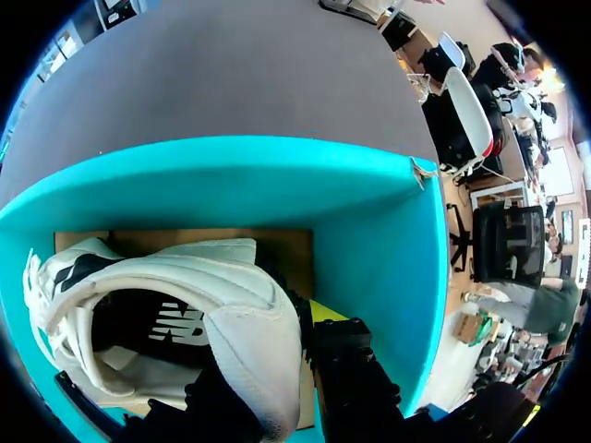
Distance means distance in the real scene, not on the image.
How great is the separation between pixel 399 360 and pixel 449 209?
1.737 m

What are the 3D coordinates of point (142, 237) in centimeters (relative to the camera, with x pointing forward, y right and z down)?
(14.9, -14.8, 1.1)

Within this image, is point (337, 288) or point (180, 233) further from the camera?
point (180, 233)

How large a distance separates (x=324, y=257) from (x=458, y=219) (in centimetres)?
163.0

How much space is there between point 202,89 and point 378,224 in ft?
0.787

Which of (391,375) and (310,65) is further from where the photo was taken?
(310,65)

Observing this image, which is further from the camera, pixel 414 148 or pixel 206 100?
pixel 414 148

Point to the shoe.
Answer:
(186, 305)

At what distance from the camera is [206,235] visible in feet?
0.536

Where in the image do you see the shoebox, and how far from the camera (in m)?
(278, 185), 0.057 m

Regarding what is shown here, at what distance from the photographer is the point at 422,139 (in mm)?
242

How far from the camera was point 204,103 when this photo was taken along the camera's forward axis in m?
0.174

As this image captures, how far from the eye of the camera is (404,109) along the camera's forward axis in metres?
0.240

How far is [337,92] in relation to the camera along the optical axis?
0.212 m

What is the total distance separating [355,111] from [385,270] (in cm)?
22.2

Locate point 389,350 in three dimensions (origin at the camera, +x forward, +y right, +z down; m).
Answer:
(0.070, 0.045, 0.058)

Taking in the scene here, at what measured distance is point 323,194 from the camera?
6.9 cm

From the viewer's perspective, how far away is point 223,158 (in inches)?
1.57

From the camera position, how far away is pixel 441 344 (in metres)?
1.161
